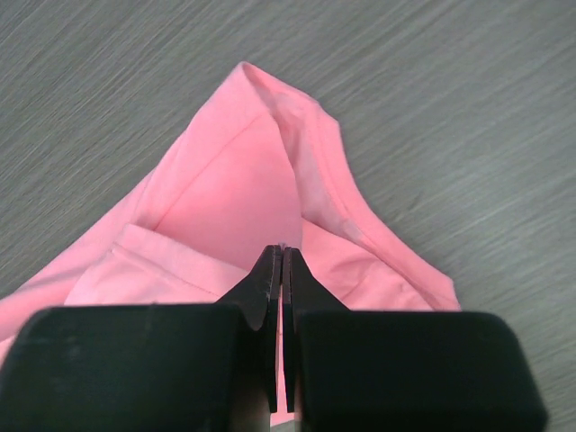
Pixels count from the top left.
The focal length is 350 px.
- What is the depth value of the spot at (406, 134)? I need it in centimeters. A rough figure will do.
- 24 cm
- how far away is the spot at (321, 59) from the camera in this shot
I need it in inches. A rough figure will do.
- 10 in
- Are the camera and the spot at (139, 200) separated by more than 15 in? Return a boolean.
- False
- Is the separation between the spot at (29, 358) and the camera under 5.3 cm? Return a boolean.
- True
